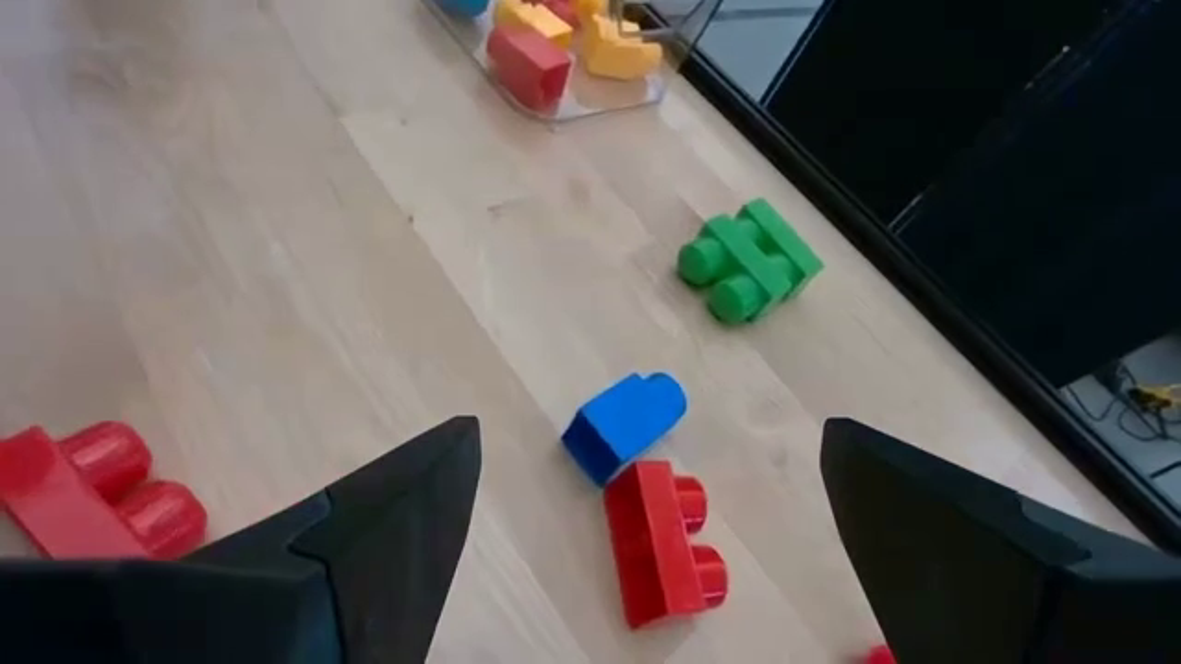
> Quick check: is the medium red block at (530, 63) narrow enough for fingers that open to 1.9 centimetres?
A) No B) Yes
A)
> In the image, should the medium red block at (530, 63) move up or down to reach the long red block at (670, 570)?
A) up B) down
B)
> Is the long red block at (670, 570) over 2.2 centimetres wide?
A) No B) Yes
B)
